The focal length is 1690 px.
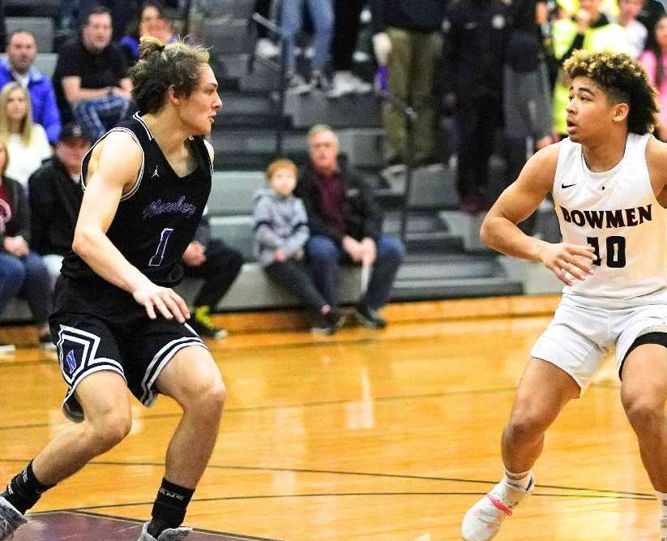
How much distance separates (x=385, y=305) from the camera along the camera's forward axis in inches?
522

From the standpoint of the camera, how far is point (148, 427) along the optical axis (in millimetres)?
8670

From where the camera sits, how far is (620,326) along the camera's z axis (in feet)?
18.7

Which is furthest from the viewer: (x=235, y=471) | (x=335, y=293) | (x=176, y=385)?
(x=335, y=293)

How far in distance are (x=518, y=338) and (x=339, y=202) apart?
174cm

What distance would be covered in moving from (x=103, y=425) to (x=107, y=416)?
0.03 metres

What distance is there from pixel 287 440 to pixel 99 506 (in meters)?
1.70

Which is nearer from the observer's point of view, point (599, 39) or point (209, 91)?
point (209, 91)

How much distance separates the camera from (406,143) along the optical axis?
1424cm

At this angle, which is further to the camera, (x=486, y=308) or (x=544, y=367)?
(x=486, y=308)

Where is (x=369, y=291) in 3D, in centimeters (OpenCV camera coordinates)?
(28, 16, 1297)

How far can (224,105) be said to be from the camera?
14635 mm

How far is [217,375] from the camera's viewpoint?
5288 millimetres

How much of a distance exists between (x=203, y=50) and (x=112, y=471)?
252cm

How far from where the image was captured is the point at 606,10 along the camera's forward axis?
46.4 feet

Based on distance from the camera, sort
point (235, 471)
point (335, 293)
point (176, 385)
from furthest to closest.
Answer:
point (335, 293) > point (235, 471) > point (176, 385)

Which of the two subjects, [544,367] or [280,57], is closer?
[544,367]

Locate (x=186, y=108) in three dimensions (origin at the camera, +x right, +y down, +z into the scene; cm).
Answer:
(-47, -51, 539)

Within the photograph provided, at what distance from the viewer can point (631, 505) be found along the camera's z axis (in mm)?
6527

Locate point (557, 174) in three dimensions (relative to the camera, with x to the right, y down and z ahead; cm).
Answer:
(77, -33, 582)

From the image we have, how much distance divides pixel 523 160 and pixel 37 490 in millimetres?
9069

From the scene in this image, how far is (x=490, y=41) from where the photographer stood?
13.9m

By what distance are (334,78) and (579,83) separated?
9.34 meters
